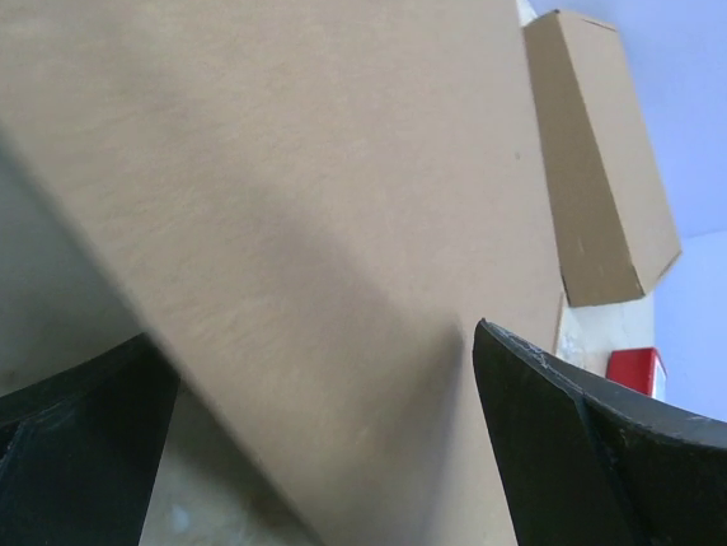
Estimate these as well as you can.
the cardboard at <615, 228> separation from fingertips - 37.9 centimeters.
